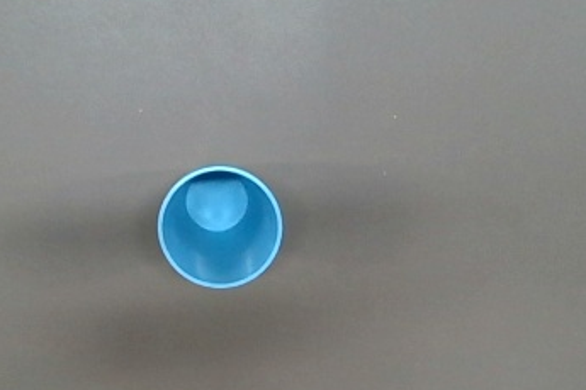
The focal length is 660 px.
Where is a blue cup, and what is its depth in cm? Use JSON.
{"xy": [219, 217], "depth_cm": 51.8}
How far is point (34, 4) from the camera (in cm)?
47.8
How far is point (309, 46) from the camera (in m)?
0.490
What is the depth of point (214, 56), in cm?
49.1
